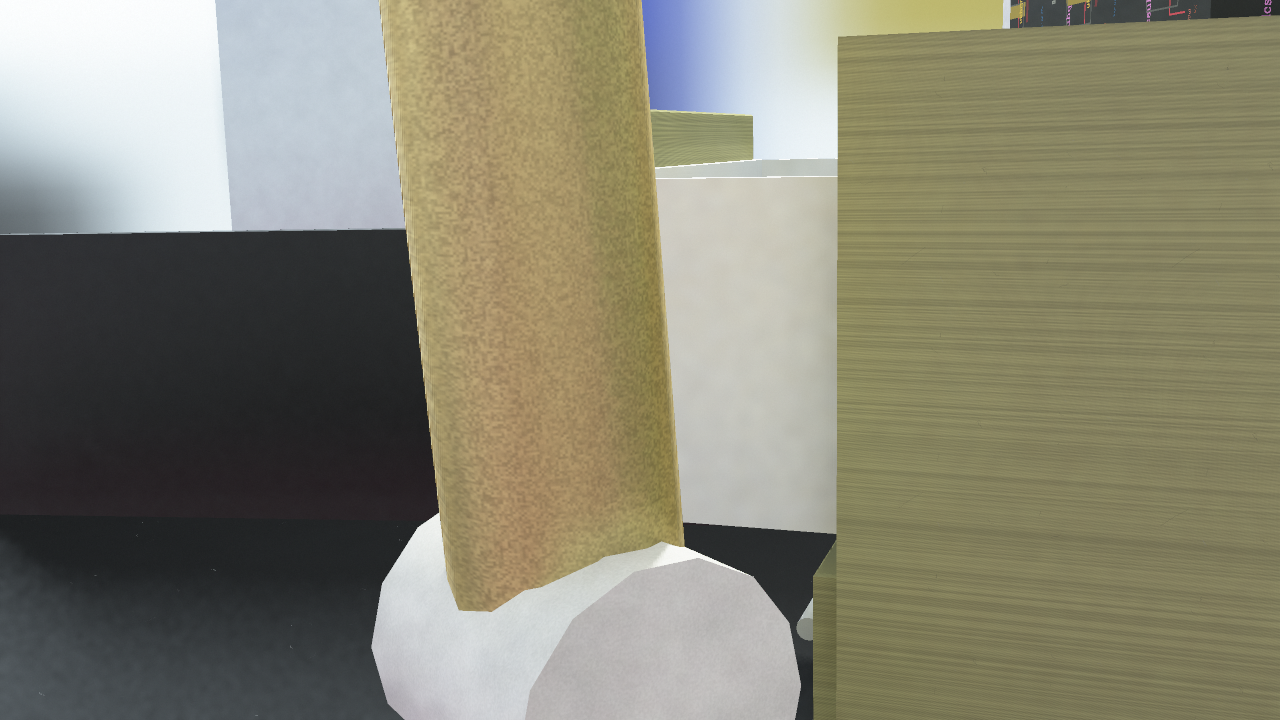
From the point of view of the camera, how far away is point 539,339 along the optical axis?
1.013ft

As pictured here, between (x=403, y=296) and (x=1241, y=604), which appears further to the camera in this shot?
(x=403, y=296)

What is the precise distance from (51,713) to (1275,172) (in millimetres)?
678

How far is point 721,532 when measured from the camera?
104.4 centimetres

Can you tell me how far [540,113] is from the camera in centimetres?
29.9

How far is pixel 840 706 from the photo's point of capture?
434 mm

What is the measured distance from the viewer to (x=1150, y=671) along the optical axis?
0.399 metres

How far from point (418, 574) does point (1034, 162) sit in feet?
0.708

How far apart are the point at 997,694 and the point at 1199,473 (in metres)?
0.095

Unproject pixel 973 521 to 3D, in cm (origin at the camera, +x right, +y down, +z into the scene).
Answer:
(10.5, 5.1, 41.0)

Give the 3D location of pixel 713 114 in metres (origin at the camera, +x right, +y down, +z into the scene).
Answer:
(0.042, -0.140, 0.741)

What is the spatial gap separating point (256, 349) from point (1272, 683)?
1.028 metres

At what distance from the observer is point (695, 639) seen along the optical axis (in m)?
0.323

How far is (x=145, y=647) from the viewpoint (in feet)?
2.719

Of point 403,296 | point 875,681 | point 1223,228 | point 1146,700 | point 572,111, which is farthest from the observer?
point 403,296

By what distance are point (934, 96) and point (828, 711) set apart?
0.700 ft

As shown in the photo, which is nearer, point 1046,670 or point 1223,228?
point 1223,228

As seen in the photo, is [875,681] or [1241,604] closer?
[1241,604]

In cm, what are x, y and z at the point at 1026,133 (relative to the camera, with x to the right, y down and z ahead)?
(11.5, -6.7, 38.6)

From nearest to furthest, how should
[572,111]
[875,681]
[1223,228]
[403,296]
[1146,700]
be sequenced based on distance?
[572,111] → [1223,228] → [1146,700] → [875,681] → [403,296]

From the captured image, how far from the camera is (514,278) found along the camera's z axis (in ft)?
1.001

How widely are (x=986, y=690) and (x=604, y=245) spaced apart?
0.684 ft

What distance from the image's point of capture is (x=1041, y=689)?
411 millimetres
